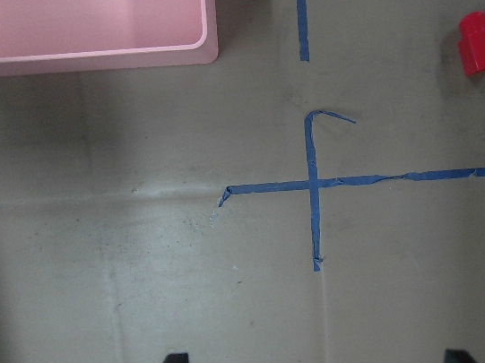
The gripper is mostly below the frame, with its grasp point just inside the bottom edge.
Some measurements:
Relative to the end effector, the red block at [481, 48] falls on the right.
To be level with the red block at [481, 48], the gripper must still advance 28 centimetres.
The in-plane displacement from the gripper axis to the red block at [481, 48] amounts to 19 centimetres right and 19 centimetres up.
